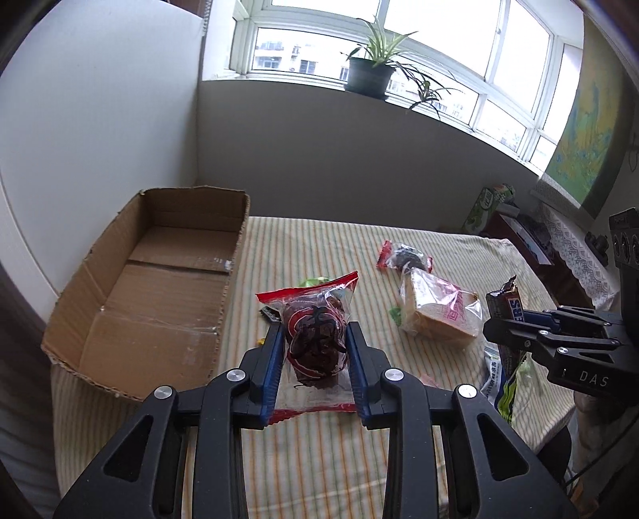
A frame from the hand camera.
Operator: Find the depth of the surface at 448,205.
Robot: about 904 mm
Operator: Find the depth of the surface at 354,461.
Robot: about 153 mm
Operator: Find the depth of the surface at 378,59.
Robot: about 502 mm
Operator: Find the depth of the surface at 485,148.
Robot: about 716 mm
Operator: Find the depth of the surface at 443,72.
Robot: about 1062 mm
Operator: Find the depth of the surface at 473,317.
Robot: about 245 mm
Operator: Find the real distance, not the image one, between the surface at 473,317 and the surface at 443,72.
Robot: about 1673 mm
